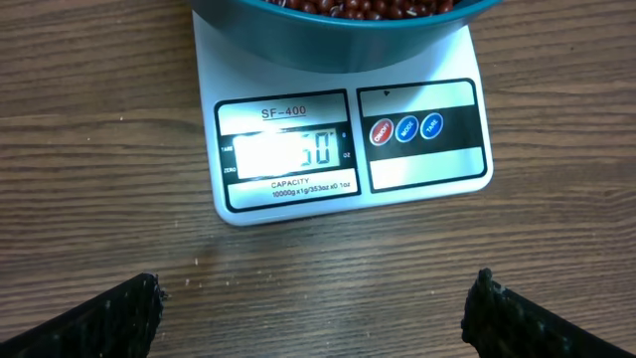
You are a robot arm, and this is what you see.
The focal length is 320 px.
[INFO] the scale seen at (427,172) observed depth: 17.4 centimeters
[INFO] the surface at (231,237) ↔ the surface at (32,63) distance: 14.5 centimeters
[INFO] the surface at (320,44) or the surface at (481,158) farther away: the surface at (481,158)
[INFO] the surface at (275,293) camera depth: 16.9 centimeters
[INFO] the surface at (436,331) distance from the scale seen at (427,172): 8.7 centimeters
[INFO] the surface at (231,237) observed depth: 17.1 centimeters
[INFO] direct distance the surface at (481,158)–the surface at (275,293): 13.4 centimeters
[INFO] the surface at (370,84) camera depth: 17.2 centimeters
